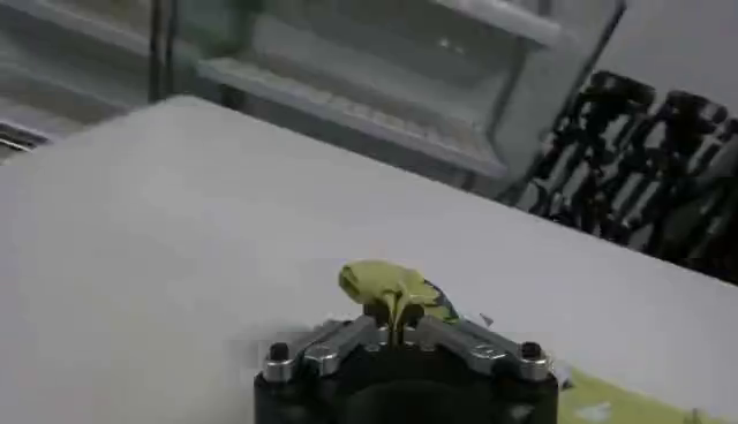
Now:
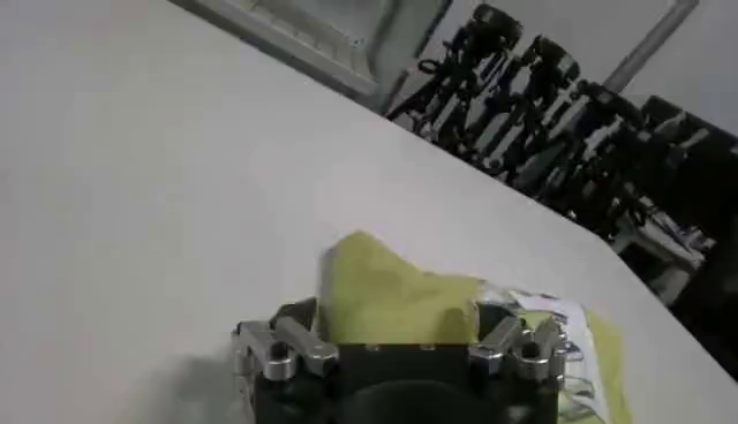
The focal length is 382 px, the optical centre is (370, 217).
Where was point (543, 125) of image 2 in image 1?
[688, 173]
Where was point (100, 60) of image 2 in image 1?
[355, 235]
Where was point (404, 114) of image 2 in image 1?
[529, 184]
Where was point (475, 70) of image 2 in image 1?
[602, 136]
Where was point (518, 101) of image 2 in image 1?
[654, 156]
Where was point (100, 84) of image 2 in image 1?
[366, 259]
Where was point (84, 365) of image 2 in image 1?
out of view
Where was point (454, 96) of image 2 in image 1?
[584, 165]
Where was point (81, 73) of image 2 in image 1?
[352, 252]
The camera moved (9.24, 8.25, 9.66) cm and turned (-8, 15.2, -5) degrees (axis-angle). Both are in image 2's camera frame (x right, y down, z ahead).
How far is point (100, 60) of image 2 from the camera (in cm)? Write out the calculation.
Match in image 1: (355, 235)
Lens distortion: small
With the camera's turn undone = (355, 235) rotated by (8, -15.2, 5) degrees = (250, 175)
Parallax in x = 250 - 100 = 150 px
Pixels from centre = 250 - 370 = -120 px
Depth = (focal length * move right - pixels from centre * move ahead) / parallax = (382 * 9.24 - (-120) * 9.66) / 150 = (3529.68 - (-1159.2)) / 150 = 4688.88 / 150 = 31.3 cm
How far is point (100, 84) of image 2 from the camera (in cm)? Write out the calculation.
Match in image 1: (366, 259)
Lens distortion: small
With the camera's turn undone = (366, 259) rotated by (8, -15.2, 5) degrees = (261, 201)
Parallax in x = 261 - 100 = 161 px
Pixels from centre = 261 - 370 = -109 px
Depth = (focal length * move right - pixels from centre * move ahead) / parallax = (382 * 9.24 - (-109) * 9.66) / 161 = (3529.68 - (-1052.94)) / 161 = 4582.62 / 161 = 28.5 cm
